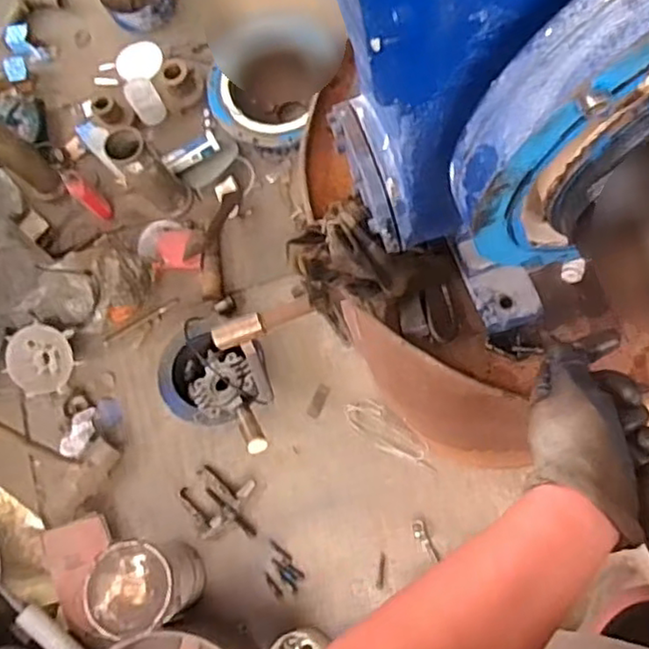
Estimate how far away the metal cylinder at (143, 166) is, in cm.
158.7
